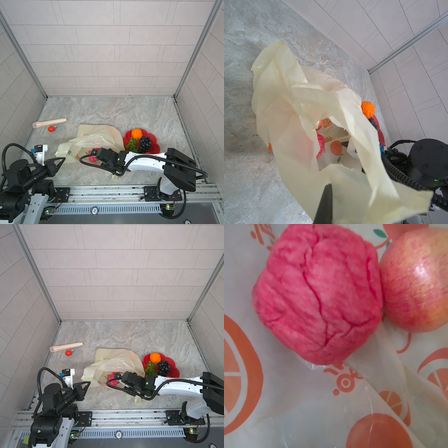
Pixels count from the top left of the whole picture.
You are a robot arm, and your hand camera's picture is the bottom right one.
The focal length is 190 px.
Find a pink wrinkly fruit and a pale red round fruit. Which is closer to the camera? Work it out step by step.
Pink wrinkly fruit: pixel (320, 297), depth ≈ 9.4 cm
Pale red round fruit: pixel (429, 280), depth ≈ 11.4 cm
Depths: 9.4 < 11.4
Closer to the camera: pink wrinkly fruit
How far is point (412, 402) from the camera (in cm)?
16.1
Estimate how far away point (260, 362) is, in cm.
13.6
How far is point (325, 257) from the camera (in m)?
0.094
